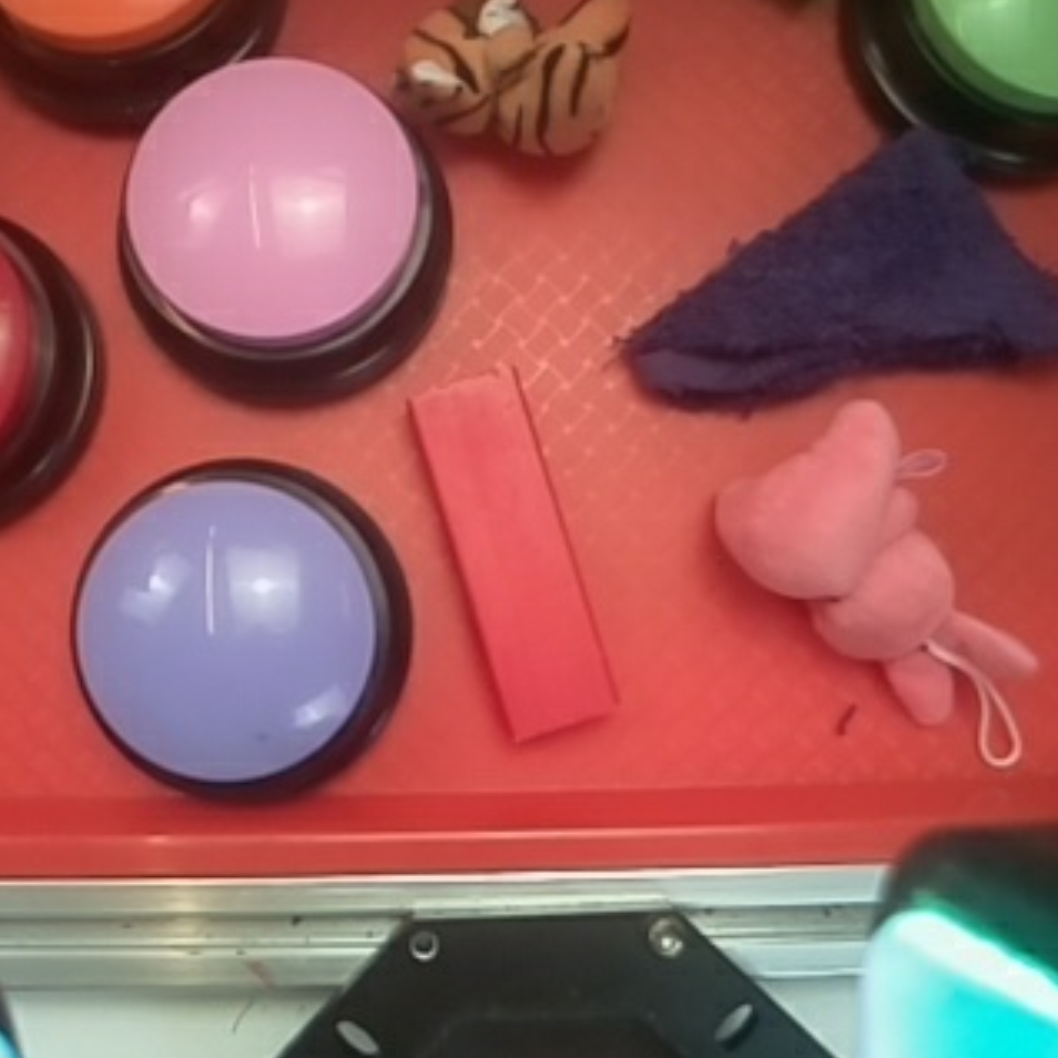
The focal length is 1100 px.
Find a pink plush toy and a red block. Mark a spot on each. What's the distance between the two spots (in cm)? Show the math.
Pink plush toy: at (843, 553), depth ≈ 24.8 cm
Red block: at (517, 553), depth ≈ 27.8 cm
Gap across the image ≈ 7.2 cm
Depth gap = 27.8 - 24.8 = 3.0 cm
Distance = √(gap across the image² + depth gap²) = √(7.2² + 3.0²) = 7.8 cm
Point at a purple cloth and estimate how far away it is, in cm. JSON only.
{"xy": [873, 301], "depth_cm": 27.3}
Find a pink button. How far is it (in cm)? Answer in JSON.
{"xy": [284, 211], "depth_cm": 25.8}
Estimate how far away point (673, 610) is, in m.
0.29
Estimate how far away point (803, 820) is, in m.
0.28
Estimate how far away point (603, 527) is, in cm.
29.0
